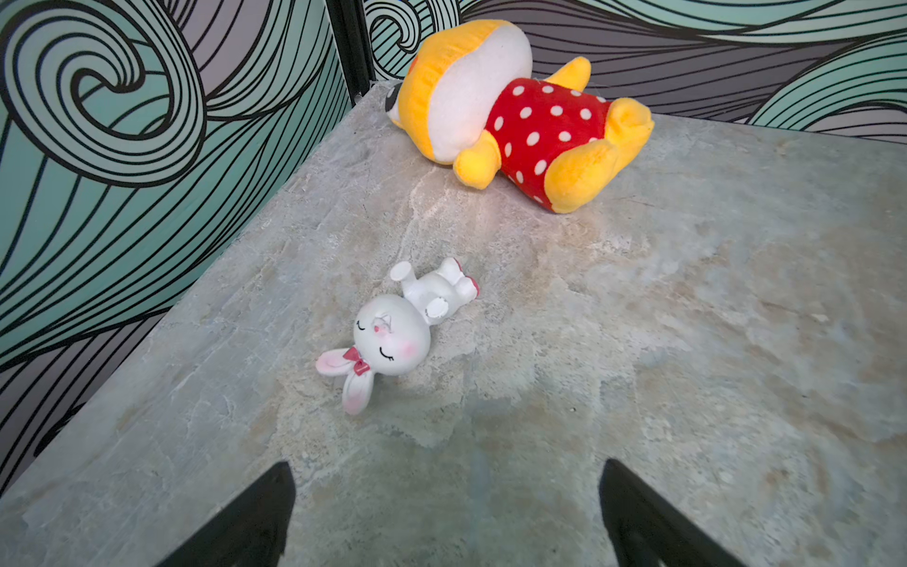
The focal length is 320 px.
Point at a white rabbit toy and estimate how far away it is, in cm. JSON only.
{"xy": [392, 335], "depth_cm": 15.5}
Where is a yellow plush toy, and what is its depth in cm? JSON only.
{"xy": [486, 119], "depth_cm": 23.5}
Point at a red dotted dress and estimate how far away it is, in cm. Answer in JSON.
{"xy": [546, 119], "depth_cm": 21.2}
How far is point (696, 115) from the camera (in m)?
0.349
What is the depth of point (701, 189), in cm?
25.8
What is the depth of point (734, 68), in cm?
31.6
